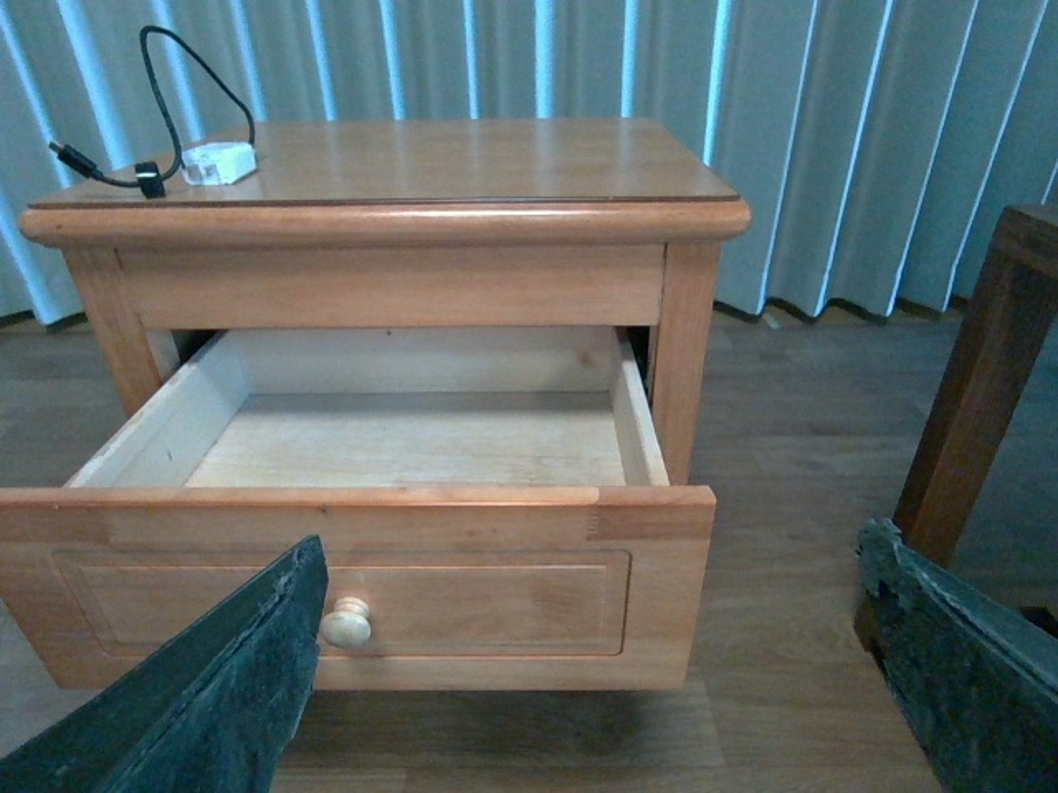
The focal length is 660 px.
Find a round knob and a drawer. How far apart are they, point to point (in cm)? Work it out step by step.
Round knob: at (347, 628), depth ≈ 32.8 cm
Drawer: at (471, 470), depth ≈ 50.5 cm
Offset across the image ≈ 7.8 cm
Depth offset = 50.5 - 32.8 = 17.7 cm
Total distance = √(offset across the image² + depth offset²) = √(7.8² + 17.7²) = 19.3 cm
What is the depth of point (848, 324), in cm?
138.3
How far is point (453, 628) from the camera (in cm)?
35.3
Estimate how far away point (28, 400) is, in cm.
117.9
